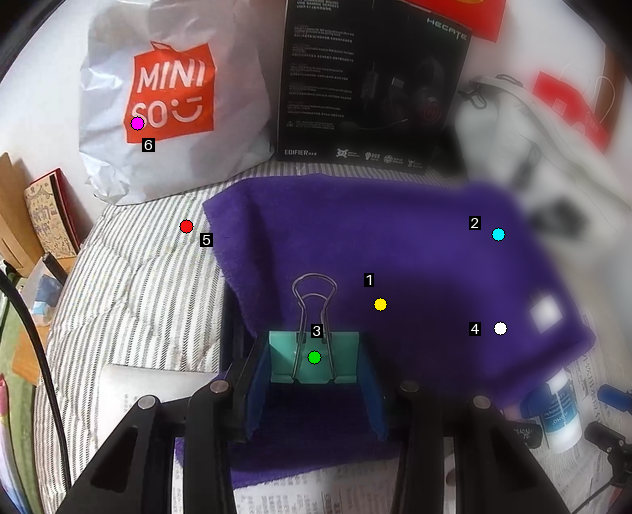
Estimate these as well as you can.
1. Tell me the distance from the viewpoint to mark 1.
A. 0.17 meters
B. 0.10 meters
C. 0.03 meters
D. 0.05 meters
A. 0.17 meters
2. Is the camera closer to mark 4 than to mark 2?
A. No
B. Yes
B. Yes
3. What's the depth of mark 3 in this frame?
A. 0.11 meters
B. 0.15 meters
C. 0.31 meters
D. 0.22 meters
A. 0.11 meters
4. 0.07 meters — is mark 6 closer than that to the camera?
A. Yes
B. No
B. No
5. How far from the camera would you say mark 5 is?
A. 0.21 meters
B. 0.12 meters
A. 0.21 meters
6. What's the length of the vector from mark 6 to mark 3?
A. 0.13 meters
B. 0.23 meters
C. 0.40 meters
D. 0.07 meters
B. 0.23 meters
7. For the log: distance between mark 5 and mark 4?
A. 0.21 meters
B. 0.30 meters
B. 0.30 meters
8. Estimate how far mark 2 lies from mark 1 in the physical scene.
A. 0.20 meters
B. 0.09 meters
A. 0.20 meters
